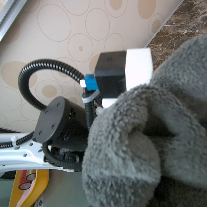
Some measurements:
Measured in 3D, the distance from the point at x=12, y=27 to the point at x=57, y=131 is 42.8cm.
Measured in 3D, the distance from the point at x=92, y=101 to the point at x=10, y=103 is 53.0cm.
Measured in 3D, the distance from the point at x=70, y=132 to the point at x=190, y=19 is 58.9cm.
